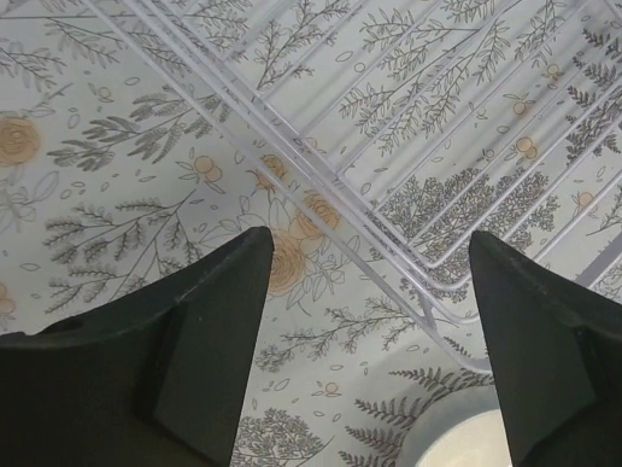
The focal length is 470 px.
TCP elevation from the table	0.147 meters
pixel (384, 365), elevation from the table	0.000 meters
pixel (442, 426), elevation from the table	0.060 meters
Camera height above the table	0.292 meters
